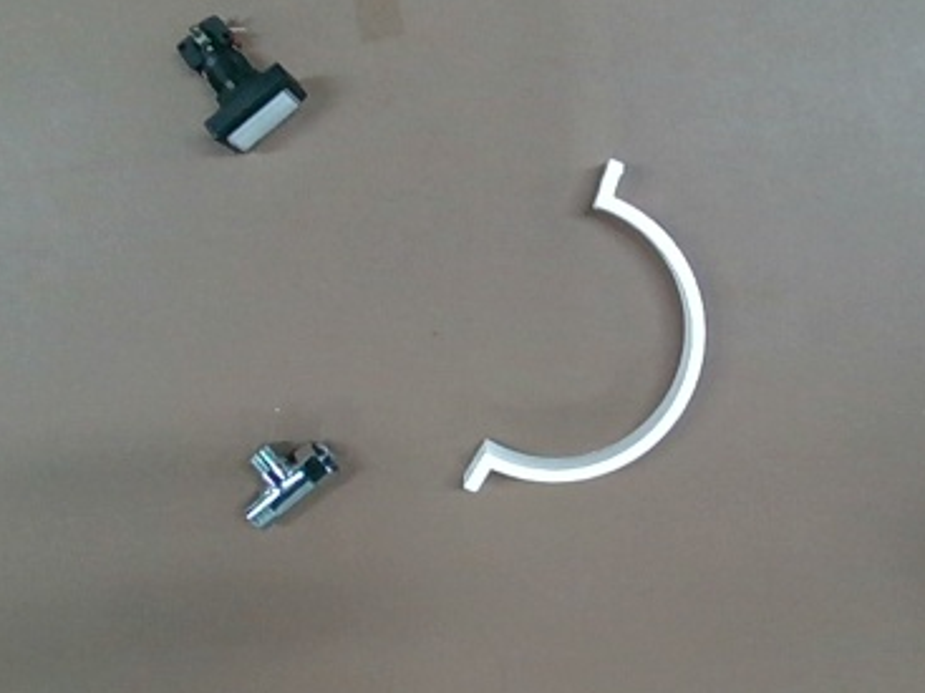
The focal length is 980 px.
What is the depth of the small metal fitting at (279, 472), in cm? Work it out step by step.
Real span ~ 3.7 cm
Edge pixels: (260, 447), (300, 499)
Span in pixels = sqrt((300 - 260)**2 + (499 - 447)**2) = 66 px
Distance = focal length * real span / span in pixels = 980 * 3.7 / 66 = 54.9 cm
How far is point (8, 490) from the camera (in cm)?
57.2
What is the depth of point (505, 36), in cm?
51.9
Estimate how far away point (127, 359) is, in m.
0.556
